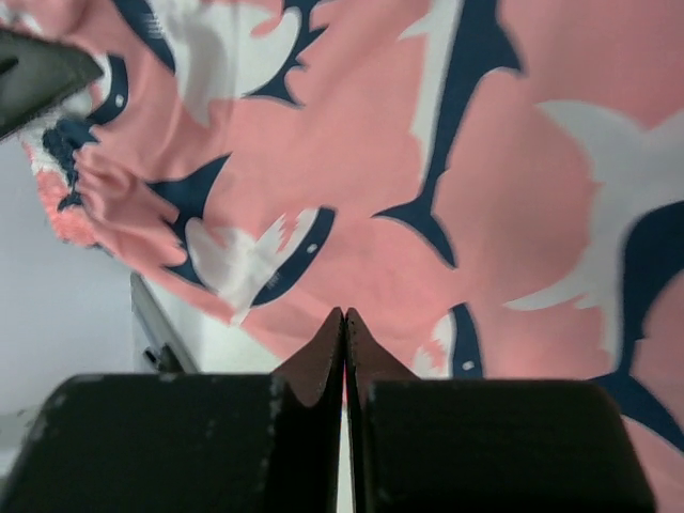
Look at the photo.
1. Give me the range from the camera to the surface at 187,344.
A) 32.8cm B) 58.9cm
B)
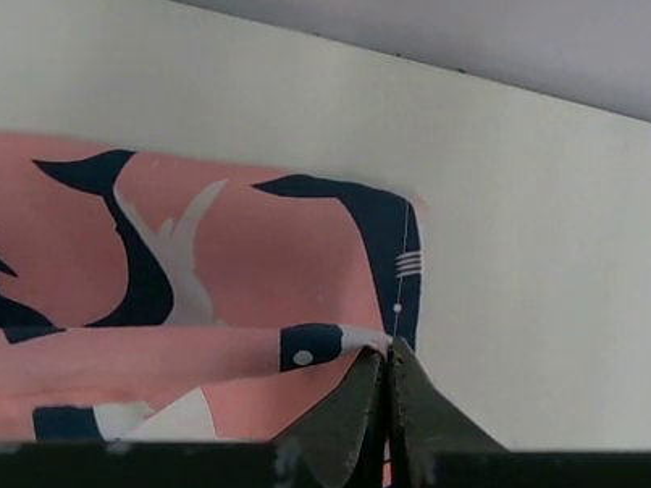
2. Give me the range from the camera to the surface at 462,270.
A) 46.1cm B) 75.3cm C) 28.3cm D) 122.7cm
C)
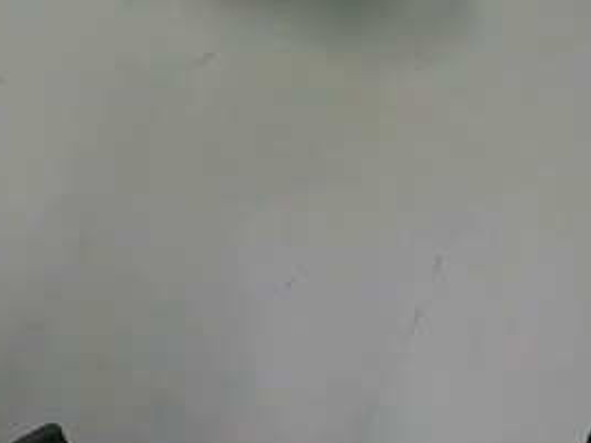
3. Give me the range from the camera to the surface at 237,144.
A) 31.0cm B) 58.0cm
A)
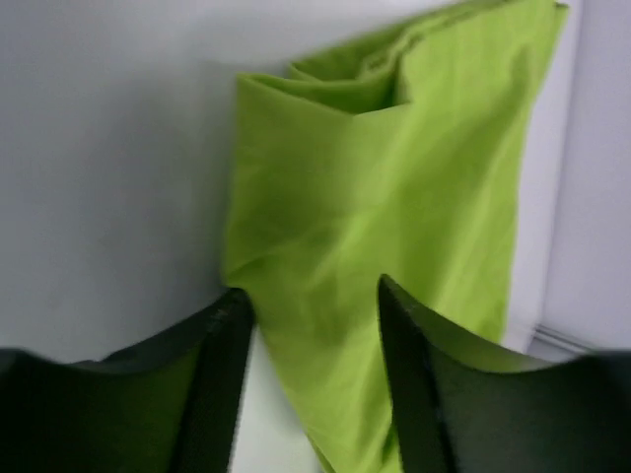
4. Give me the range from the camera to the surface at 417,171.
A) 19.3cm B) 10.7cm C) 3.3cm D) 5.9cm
A)
